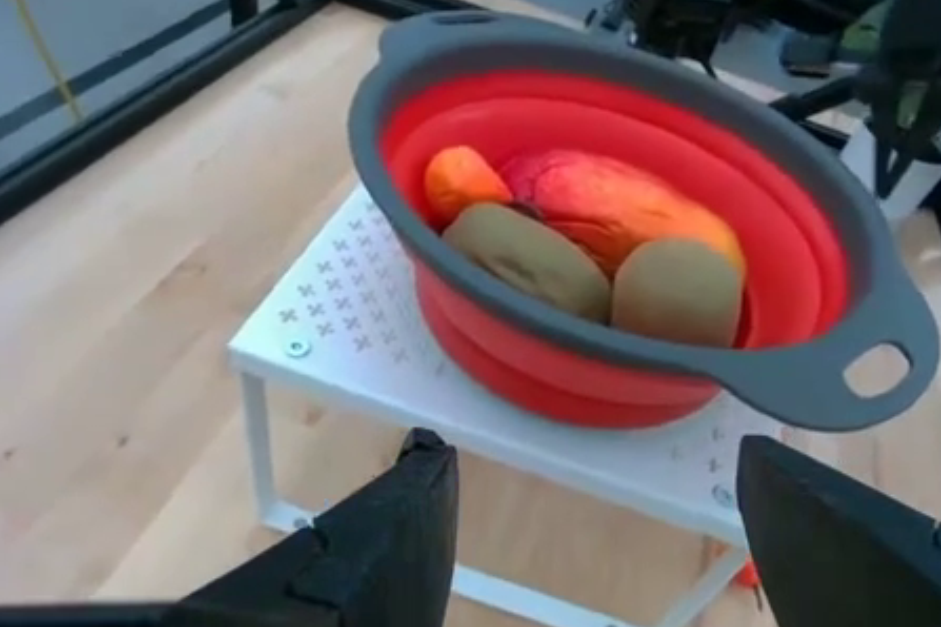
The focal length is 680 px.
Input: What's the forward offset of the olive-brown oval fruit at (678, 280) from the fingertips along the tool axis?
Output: 130 mm
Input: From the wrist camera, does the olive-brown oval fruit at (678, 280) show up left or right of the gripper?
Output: Right
